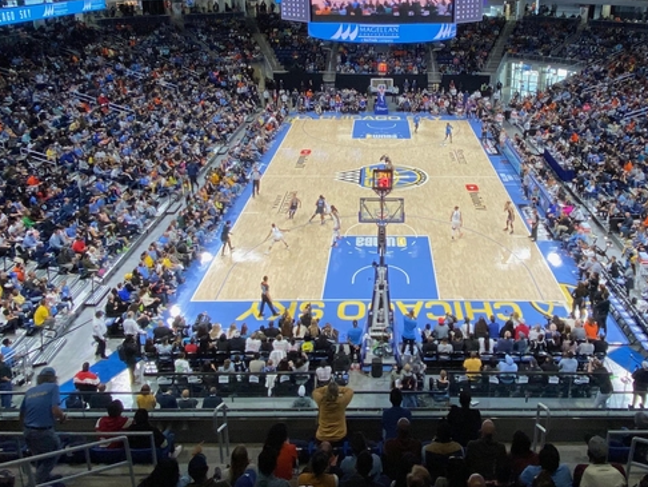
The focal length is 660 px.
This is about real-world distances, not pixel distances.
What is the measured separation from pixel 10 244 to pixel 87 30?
24.4 m

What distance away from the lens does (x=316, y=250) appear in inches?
850

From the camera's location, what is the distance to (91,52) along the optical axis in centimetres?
3550

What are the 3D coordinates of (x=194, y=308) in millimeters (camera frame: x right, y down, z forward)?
(-3341, 1577, 18510)

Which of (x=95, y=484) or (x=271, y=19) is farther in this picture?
(x=271, y=19)

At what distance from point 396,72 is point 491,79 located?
6.21 meters

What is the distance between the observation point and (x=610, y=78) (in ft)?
108

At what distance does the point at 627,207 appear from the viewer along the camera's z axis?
20967mm

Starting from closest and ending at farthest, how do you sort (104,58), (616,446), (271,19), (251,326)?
(616,446) < (251,326) < (104,58) < (271,19)

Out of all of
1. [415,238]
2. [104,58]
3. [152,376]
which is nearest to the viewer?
[152,376]

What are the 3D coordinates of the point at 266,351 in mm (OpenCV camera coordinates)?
(-1097, 2067, 14123)

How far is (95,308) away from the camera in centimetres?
1736

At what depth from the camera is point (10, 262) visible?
1789 centimetres

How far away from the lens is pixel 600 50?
120 ft

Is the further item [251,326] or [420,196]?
[420,196]

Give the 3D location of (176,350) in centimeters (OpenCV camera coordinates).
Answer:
(-288, 201, 1423)

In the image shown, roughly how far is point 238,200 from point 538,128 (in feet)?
48.7

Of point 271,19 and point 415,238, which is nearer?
point 415,238

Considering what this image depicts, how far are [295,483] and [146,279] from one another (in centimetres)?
1277

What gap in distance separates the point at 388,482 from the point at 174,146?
23.5 meters

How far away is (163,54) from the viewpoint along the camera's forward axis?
38669 millimetres

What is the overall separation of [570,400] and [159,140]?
71.6 ft

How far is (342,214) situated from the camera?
79.3 ft
